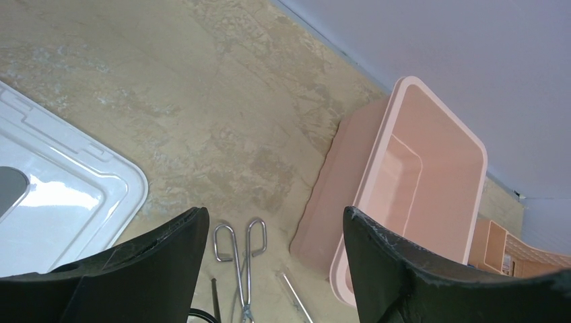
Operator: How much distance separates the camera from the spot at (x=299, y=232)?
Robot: 16 in
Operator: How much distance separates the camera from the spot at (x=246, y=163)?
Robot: 16 in
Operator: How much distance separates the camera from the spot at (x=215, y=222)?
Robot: 15 in
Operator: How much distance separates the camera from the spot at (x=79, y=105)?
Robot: 12 in
